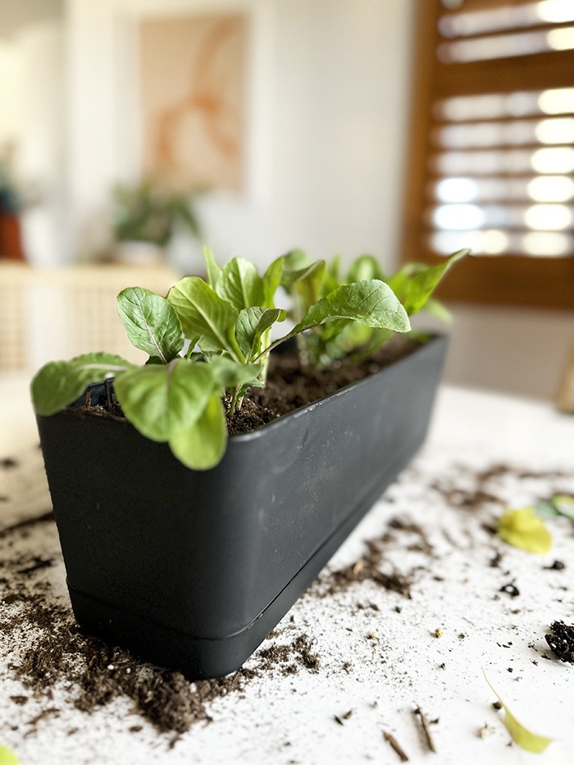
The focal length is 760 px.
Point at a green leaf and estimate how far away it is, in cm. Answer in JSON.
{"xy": [359, 307], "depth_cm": 56.7}
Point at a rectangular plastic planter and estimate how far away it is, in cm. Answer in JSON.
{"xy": [225, 517], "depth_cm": 49.3}
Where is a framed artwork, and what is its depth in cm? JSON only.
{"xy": [193, 99], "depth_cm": 288.6}
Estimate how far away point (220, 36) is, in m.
2.756
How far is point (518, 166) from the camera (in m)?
2.163
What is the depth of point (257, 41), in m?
2.663
